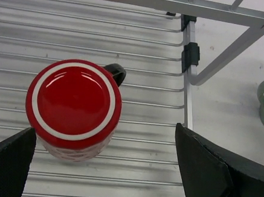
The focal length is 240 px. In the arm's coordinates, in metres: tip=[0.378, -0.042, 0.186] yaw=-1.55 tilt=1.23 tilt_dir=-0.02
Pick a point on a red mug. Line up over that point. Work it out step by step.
Red mug: pixel (73, 106)
Going straight down, the gripper lands at: (94, 173)
Offset right in the picture ≈ -0.023 m
Offset up in the picture ≈ 0.039 m
Picture right, in the arm's axes = (cos(yaw), sin(yaw)) = (cos(-1.55), sin(-1.55)) = (0.021, -1.000)
Picture up, in the arm's axes = (-sin(yaw), cos(yaw)) = (1.000, 0.021)
Move = offset right * picture right + offset up * picture up = -0.023 * (0.021, -1.000) + 0.039 * (1.000, 0.021) = (0.039, 0.024) m
Goal = tip + move = (0.378, -0.042) + (0.039, 0.024) = (0.417, -0.018) m
Distance to move = sqrt(0.039^2 + 0.024^2) = 0.046 m
Lined up to begin with (within 0.02 m)? 0.046 >= 0.02, so no
